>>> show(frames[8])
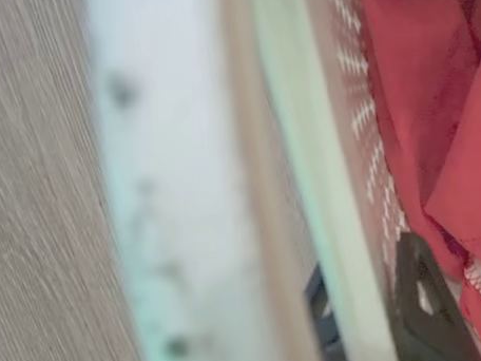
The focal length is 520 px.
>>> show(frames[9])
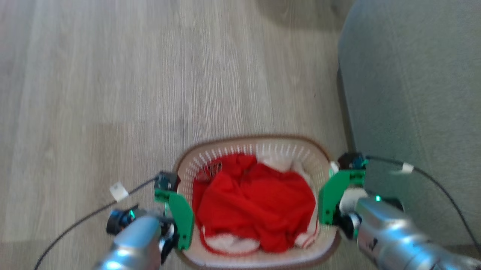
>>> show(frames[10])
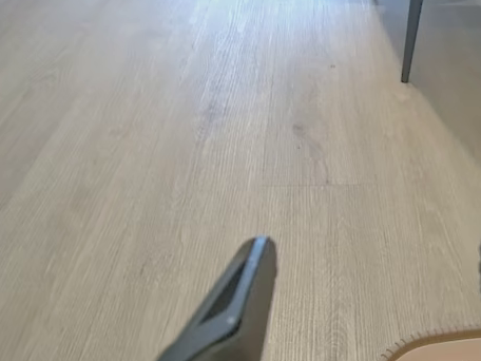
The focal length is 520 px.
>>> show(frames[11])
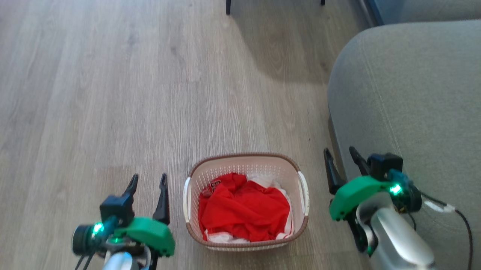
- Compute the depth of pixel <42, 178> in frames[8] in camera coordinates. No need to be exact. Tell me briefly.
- It's roughly 39 centimeters from the lens.
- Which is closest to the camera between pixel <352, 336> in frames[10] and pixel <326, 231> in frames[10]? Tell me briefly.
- Pixel <352, 336> in frames[10] is the nearer one.
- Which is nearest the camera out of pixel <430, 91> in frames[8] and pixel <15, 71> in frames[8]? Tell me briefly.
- It looks like pixel <430, 91> in frames[8] is nearer.
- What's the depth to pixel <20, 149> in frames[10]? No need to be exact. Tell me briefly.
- 100 centimeters or so.
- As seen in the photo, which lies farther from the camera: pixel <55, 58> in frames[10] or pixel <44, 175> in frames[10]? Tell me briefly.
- Pixel <55, 58> in frames[10] is further away.
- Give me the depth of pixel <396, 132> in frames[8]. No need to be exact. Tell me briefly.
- Maybe 14 centimeters.
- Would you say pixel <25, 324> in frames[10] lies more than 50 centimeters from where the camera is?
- yes
